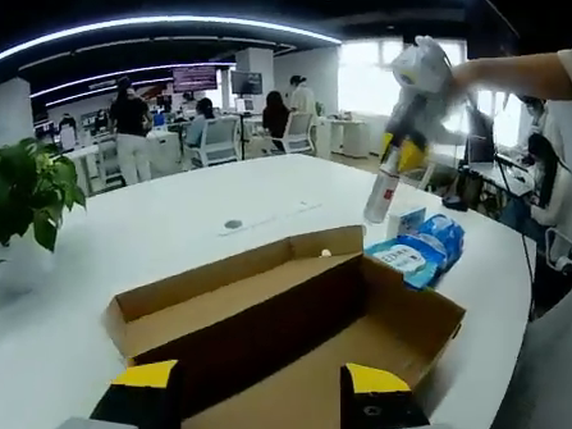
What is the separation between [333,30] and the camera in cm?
422.5

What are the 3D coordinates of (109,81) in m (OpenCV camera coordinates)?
(-3.941, -3.226, 4.694)

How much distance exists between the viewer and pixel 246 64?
551.4cm

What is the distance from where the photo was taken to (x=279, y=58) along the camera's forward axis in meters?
5.91

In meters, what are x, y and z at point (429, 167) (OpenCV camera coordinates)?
(1.270, -0.440, 2.128)

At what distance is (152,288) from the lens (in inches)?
12.65

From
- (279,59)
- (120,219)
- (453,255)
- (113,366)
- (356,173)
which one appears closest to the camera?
(113,366)

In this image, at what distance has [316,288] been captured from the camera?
0.954 feet

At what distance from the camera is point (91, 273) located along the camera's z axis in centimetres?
41.1

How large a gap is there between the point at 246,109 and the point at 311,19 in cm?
221.0

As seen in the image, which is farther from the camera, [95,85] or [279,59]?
[279,59]

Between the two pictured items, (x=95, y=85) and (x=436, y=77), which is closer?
(x=436, y=77)

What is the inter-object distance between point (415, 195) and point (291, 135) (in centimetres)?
239.4

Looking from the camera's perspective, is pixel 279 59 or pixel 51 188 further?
pixel 279 59

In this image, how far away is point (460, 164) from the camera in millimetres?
958

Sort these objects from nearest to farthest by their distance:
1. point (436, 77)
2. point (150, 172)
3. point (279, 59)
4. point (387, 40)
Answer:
point (436, 77) → point (150, 172) → point (387, 40) → point (279, 59)

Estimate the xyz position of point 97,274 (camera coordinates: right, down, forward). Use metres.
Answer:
(-0.353, 0.107, 0.409)

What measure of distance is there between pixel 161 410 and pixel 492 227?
88.5 centimetres

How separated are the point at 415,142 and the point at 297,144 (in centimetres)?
294.6

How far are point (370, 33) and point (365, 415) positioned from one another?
5554 millimetres

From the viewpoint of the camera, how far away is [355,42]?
14.566 ft

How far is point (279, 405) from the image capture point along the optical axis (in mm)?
221

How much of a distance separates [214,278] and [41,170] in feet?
1.32
